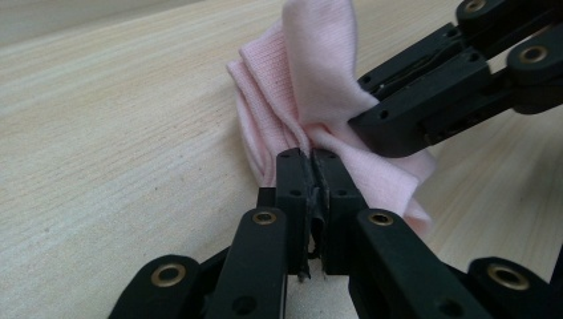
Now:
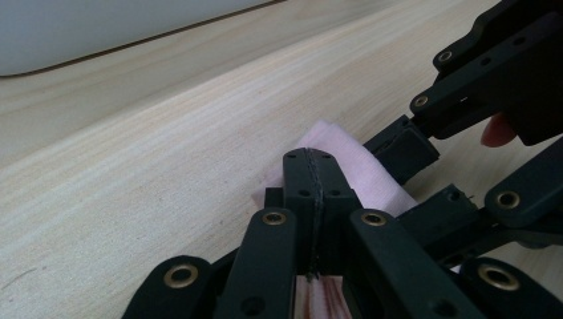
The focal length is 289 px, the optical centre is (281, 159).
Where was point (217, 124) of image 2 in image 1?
[178, 46]
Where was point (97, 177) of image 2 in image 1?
[51, 79]
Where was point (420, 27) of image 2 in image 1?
out of view
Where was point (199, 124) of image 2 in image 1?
[160, 44]
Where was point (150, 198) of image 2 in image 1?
[105, 102]
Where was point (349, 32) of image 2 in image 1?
out of view
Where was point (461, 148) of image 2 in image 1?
hidden
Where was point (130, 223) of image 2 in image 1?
[83, 121]
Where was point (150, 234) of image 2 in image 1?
[103, 131]
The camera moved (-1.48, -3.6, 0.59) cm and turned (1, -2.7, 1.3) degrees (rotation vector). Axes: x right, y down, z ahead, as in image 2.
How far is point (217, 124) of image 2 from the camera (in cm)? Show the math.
Same point in image 1: (178, 46)
Lens distortion: small
Corrected for the turn = (178, 46) rotated by (-1, 2.7, -1.3) degrees = (191, 56)
Shift in y = 56 - 124 = -68 px
Pixels from centre = 56 - 159 = -103 px
Depth = (focal length * move down - pixels from centre * move ahead) / shift = (289 * (-3.6) - (-103) * 0.59) / (-68) = (-1040.4 - (-60.77)) / (-68) = -979.63 / (-68) = 14.4 cm
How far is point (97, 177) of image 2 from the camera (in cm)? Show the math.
Same point in image 1: (51, 79)
Lens distortion: small
Corrected for the turn = (51, 79) rotated by (-1, 2.7, -1.3) degrees = (72, 92)
Shift in y = 92 - 177 = -85 px
Pixels from centre = 92 - 159 = -67 px
Depth = (focal length * move down - pixels from centre * move ahead) / shift = (289 * (-3.6) - (-67) * 0.59) / (-85) = (-1040.4 - (-39.53)) / (-85) = -1000.87 / (-85) = 11.8 cm
